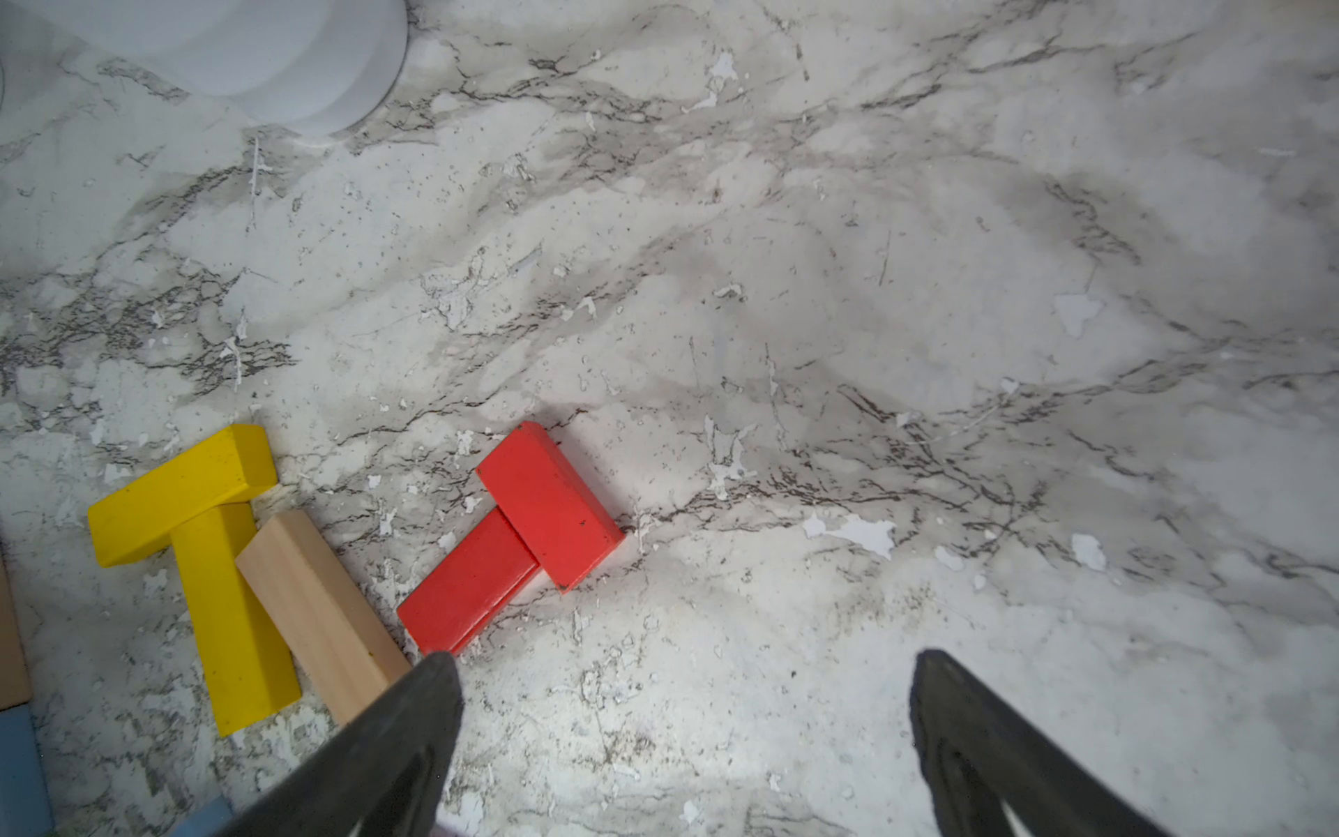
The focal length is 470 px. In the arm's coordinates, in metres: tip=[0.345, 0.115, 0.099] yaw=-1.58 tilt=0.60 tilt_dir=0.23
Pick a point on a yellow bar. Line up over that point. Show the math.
Yellow bar: pixel (220, 472)
Where the gripper would land: (711, 581)
Error right in the picture ≈ -0.226 m
Error up in the picture ≈ 0.038 m
Picture right, in the arm's axes = (cos(yaw), sin(yaw)) = (cos(-1.58), sin(-1.58)) = (-0.009, -1.000)
Picture up, in the arm's axes = (-sin(yaw), cos(yaw)) = (1.000, -0.009)
Move = error right * picture right + error up * picture up = -0.226 * (-0.009, -1.000) + 0.038 * (1.000, -0.009) = (0.040, 0.226) m
Target = tip + move = (0.345, 0.115) + (0.040, 0.226) = (0.385, 0.341) m
Distance to move = sqrt(0.040^2 + 0.226^2) = 0.230 m
Already lined up (within 0.02 m)? 0.230 >= 0.02, so no
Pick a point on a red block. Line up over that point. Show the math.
Red block: pixel (476, 579)
Where the gripper would land: (711, 581)
Error right in the picture ≈ -0.095 m
Error up in the picture ≈ -0.002 m
Picture right, in the arm's axes = (cos(yaw), sin(yaw)) = (cos(-1.58), sin(-1.58)) = (-0.009, -1.000)
Picture up, in the arm's axes = (-sin(yaw), cos(yaw)) = (1.000, -0.009)
Move = error right * picture right + error up * picture up = -0.095 * (-0.009, -1.000) + (-0.002) * (1.000, -0.009) = (-0.001, 0.095) m
Target = tip + move = (0.345, 0.115) + (-0.001, 0.095) = (0.344, 0.210) m
Distance to move = sqrt((-0.001)^2 + 0.095^2) = 0.095 m
Already lined up (within 0.02 m)? 0.095 >= 0.02, so no
